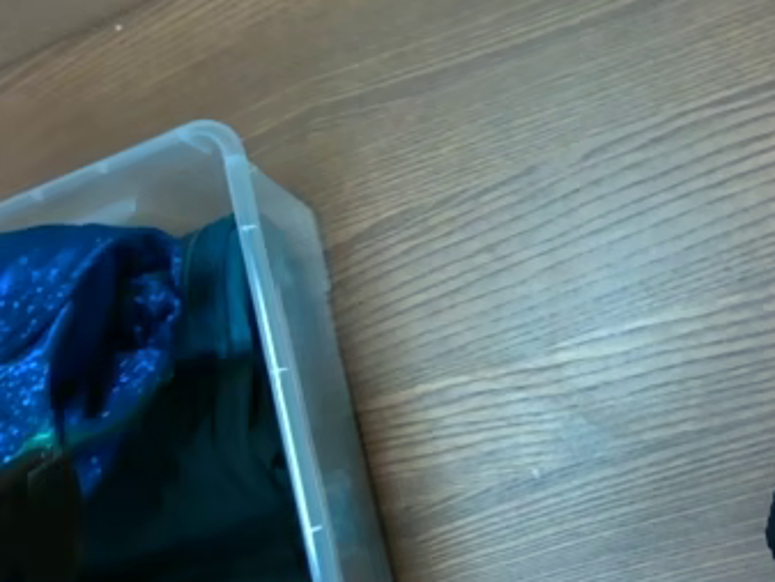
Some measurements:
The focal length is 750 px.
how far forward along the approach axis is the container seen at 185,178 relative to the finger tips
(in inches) The container seen at 185,178 is 14.3 inches ahead.
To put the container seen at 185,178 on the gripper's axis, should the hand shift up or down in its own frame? To aim directly at the container seen at 185,178, the end effector must shift, in its own frame, down.
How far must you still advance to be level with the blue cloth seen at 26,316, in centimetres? Something like 23.1 centimetres.
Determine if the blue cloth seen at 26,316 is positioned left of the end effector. Yep.
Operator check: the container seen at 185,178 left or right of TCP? Left, as far as I can tell.
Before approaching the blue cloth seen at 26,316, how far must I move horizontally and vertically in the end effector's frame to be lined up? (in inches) Move the gripper 7.6 inches to the left and 4.7 inches down.
